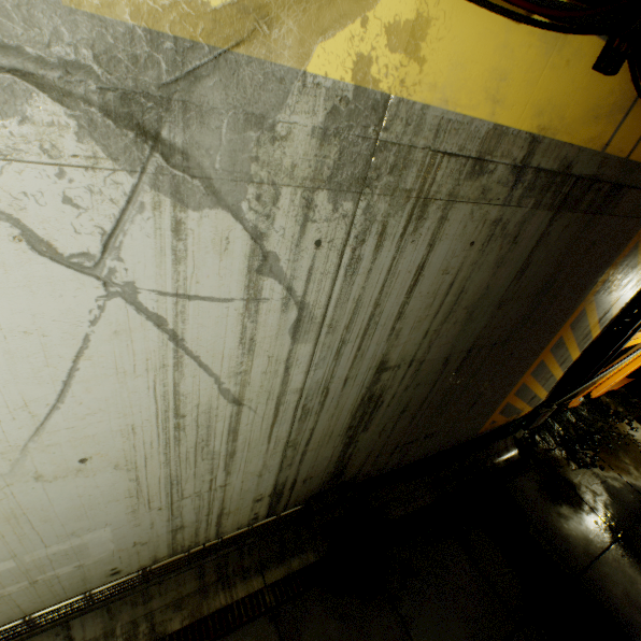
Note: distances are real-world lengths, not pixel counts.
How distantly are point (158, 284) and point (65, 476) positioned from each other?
157 centimetres

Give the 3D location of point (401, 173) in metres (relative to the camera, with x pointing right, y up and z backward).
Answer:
(0.47, 0.85, -1.96)

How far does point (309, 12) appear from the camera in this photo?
130 centimetres

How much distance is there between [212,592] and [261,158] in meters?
4.96

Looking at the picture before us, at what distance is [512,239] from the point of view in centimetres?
288

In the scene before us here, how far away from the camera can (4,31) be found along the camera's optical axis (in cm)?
100

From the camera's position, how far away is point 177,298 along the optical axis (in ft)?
5.95

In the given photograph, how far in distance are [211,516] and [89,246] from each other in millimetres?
3090

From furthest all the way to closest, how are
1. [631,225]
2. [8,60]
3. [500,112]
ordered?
[631,225] → [500,112] → [8,60]

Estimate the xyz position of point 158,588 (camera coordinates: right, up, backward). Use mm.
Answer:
(-1840, -3042, -3966)

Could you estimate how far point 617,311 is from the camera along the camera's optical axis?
5.40m

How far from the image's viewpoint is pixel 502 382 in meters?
5.02

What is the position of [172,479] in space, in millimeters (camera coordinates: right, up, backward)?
(-1201, -1284, -2812)

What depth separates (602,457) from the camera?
7.71 metres

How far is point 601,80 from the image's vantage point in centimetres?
221

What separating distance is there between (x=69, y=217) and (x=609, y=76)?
128 inches

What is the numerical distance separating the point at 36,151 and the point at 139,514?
2.86 m

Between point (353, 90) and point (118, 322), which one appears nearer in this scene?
point (353, 90)

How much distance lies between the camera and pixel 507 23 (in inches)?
66.4

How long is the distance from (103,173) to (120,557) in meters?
3.50

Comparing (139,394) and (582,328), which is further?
(582,328)

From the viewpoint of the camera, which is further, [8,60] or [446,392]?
[446,392]

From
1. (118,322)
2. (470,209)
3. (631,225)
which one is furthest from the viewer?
(631,225)
